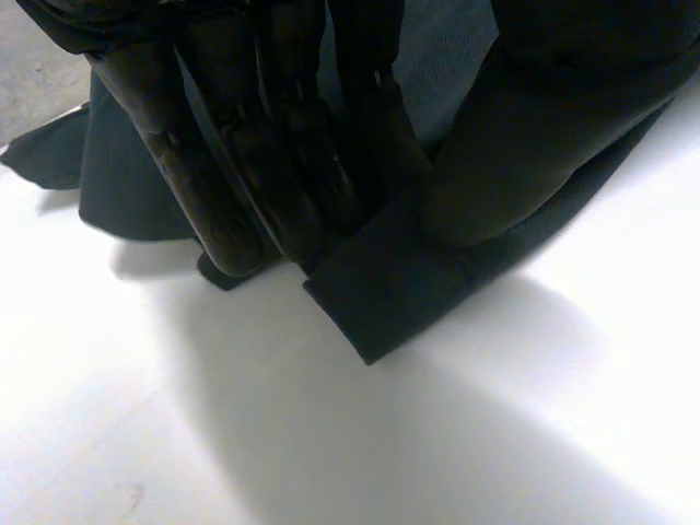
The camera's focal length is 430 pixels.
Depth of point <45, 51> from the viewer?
50.0cm.
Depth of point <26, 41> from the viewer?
48.6cm.
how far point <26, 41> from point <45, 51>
1.8cm.
